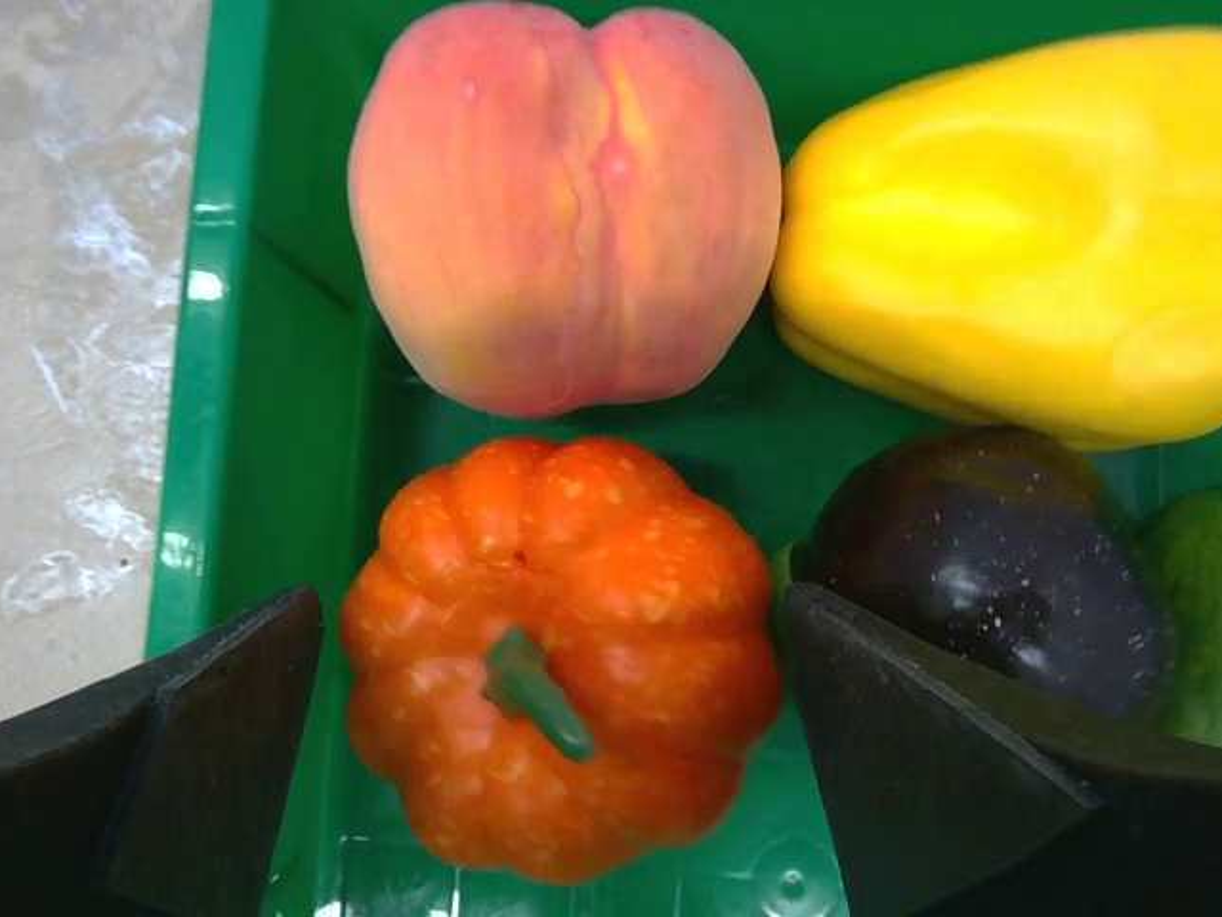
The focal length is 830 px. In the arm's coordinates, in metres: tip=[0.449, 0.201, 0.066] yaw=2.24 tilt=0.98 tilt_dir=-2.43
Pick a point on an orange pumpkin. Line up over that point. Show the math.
Orange pumpkin: at (560, 652)
Spot straight below the gripper: (552, 616)
Error right in the image: about 0.003 m
Error up in the image: about -0.006 m
Image right, in the arm's axes = (cos(yaw), sin(yaw)) = (cos(2.24), sin(2.24)) = (-0.620, 0.784)
Image up, in the arm's axes = (-sin(yaw), cos(yaw)) = (-0.784, -0.620)
Move = error right * image right + error up * image up = 0.003 * (-0.620, 0.784) + (-0.006) * (-0.784, -0.620) = (0.003, 0.006) m
New position = tip + move = (0.449, 0.201) + (0.003, 0.006) = (0.452, 0.207) m
Length of the move = sqrt(0.003^2 + 0.006^2) = 0.007 m
Lined up already (within 0.02 m)? 0.007 < 0.02, so yes
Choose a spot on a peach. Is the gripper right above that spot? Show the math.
Peach: at (564, 201)
Spot straight below the gripper: (552, 616)
Error right in the image: about 0.004 m
Error up in the image: about 0.062 m
Image right, in the arm's axes = (cos(yaw), sin(yaw)) = (cos(2.24), sin(2.24)) = (-0.620, 0.784)
Image up, in the arm's axes = (-sin(yaw), cos(yaw)) = (-0.784, -0.620)
Move = error right * image right + error up * image up = 0.004 * (-0.620, 0.784) + 0.062 * (-0.784, -0.620) = (-0.051, -0.035) m
New position = tip + move = (0.449, 0.201) + (-0.051, -0.035) = (0.398, 0.166) m
Length of the move = sqrt((-0.051)^2 + (-0.035)^2) = 0.062 m
Lined up (within 0.02 m)? 0.062 >= 0.02, so no
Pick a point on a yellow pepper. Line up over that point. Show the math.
Yellow pepper: at (1075, 230)
Spot straight below the gripper: (552, 616)
Error right in the image: about 0.086 m
Error up in the image: about 0.061 m
Image right, in the arm's axes = (cos(yaw), sin(yaw)) = (cos(2.24), sin(2.24)) = (-0.620, 0.784)
Image up, in the arm's axes = (-sin(yaw), cos(yaw)) = (-0.784, -0.620)
Move = error right * image right + error up * image up = 0.086 * (-0.620, 0.784) + 0.061 * (-0.784, -0.620) = (-0.101, 0.030) m
New position = tip + move = (0.449, 0.201) + (-0.101, 0.030) = (0.348, 0.231) m
Length of the move = sqrt((-0.101)^2 + 0.030^2) = 0.105 m
Lined up already (within 0.02 m)? 0.105 >= 0.02, so no
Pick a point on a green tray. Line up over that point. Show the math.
Green tray: at (226, 383)
Spot straight below the gripper: (552, 616)
Error right in the image: about -0.054 m
Error up in the image: about 0.039 m
Image right, in the arm's axes = (cos(yaw), sin(yaw)) = (cos(2.24), sin(2.24)) = (-0.620, 0.784)
Image up, in the arm's axes = (-sin(yaw), cos(yaw)) = (-0.784, -0.620)
Move = error right * image right + error up * image up = -0.054 * (-0.620, 0.784) + 0.039 * (-0.784, -0.620) = (0.003, -0.067) m
New position = tip + move = (0.449, 0.201) + (0.003, -0.067) = (0.452, 0.134) m
Length of the move = sqrt(0.003^2 + (-0.067)^2) = 0.067 m
Lined up already (within 0.02 m)? 0.067 >= 0.02, so no
